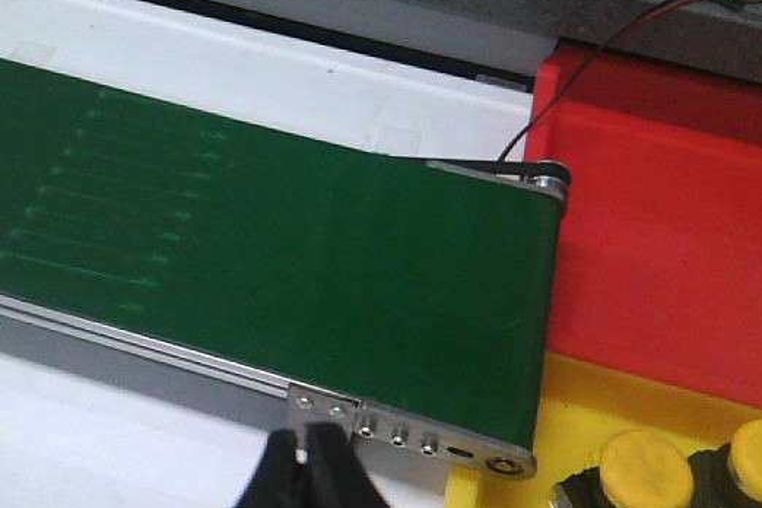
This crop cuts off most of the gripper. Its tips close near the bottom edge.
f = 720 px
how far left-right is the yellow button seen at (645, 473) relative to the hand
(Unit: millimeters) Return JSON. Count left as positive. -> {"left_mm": -142}
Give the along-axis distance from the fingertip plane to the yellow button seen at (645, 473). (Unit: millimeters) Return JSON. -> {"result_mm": 162}
